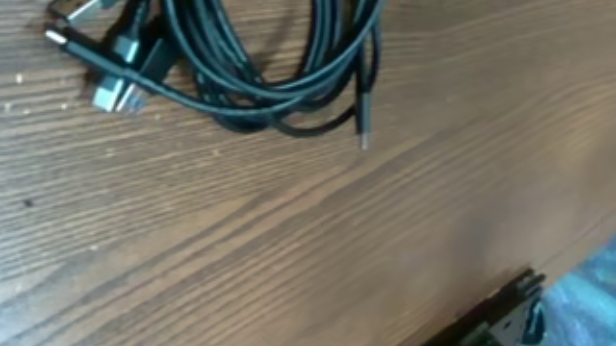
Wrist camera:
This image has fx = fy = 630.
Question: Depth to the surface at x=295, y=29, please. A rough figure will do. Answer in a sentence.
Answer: The surface at x=295, y=29 sits about 0.30 metres away.

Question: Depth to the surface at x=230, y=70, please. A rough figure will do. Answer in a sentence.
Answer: The surface at x=230, y=70 sits about 0.25 metres away.

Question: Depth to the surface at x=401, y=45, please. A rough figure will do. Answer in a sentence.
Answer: The surface at x=401, y=45 sits about 0.36 metres away.

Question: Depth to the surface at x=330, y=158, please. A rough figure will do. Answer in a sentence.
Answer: The surface at x=330, y=158 sits about 0.35 metres away.

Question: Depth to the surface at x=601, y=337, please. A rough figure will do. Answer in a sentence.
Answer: The surface at x=601, y=337 sits about 1.06 metres away.

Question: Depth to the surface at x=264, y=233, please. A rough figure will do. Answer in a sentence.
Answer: The surface at x=264, y=233 sits about 0.34 metres away.

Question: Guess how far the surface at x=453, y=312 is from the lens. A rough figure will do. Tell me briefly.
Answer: 0.56 metres or so.

